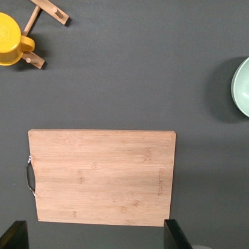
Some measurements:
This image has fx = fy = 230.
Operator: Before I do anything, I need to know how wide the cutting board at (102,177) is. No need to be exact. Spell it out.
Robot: thirty-three centimetres
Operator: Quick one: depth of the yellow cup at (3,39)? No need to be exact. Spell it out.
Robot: thirty-nine centimetres
